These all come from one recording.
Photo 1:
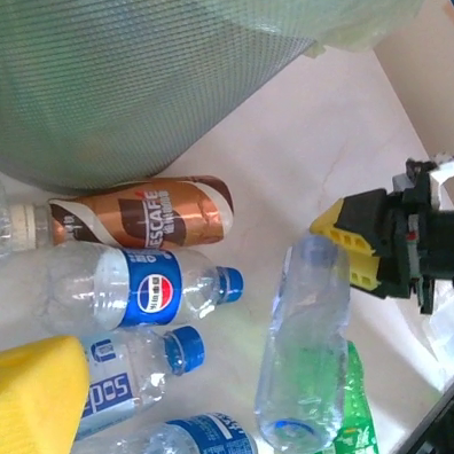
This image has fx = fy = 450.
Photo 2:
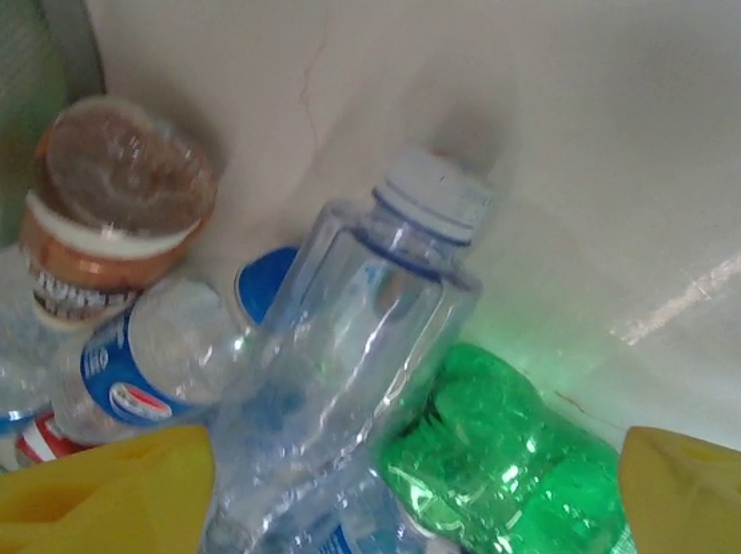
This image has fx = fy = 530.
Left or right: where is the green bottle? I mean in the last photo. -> right
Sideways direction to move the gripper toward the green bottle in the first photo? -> right
